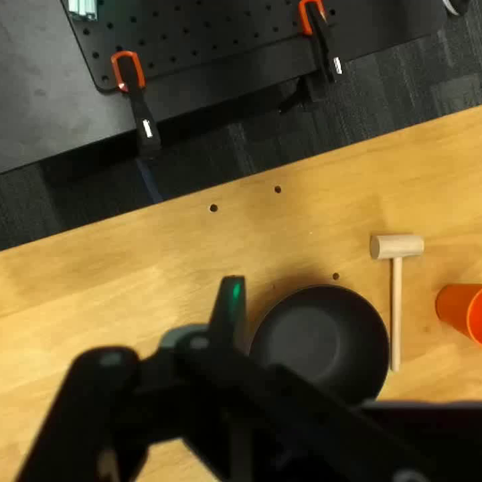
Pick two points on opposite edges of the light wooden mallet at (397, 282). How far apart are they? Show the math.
Physical size ≈ 18.3 cm
Edge pixels: (397, 235), (397, 370)
Size in the image = 370 - 235 = 135 px
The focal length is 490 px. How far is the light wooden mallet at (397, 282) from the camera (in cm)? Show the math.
Depth = focal length × physical size / size in the image = 490 × 18.3 / 135 = 66.4 cm
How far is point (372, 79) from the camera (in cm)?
152.9
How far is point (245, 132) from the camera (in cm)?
143.0
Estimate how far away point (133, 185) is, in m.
1.34
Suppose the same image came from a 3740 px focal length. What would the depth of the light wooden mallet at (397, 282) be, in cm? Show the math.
Depth = focal length × physical size / size in the image = 3740 × 18.3 / 135 = 507.0 cm
